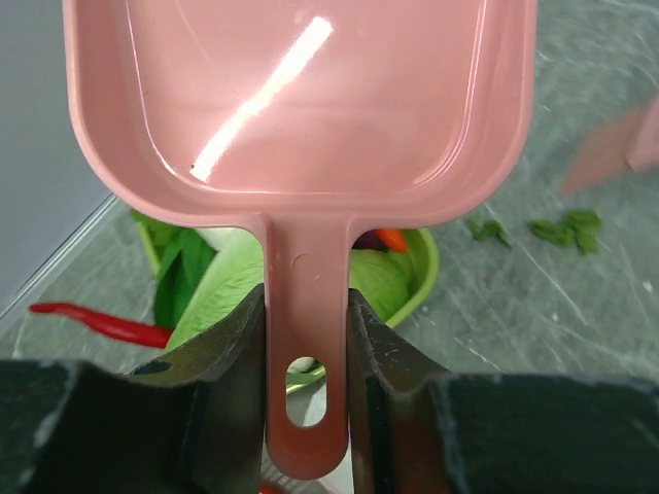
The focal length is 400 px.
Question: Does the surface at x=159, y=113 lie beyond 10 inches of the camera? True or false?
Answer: False.

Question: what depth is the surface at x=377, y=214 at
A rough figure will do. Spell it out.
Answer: Five inches.

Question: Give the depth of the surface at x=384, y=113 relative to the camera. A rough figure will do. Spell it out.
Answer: Six inches.

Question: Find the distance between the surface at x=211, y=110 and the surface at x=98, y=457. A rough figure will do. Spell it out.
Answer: Five inches.

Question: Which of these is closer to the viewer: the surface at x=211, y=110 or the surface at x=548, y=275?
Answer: The surface at x=211, y=110.

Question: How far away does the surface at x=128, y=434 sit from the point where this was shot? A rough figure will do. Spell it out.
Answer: Two inches.

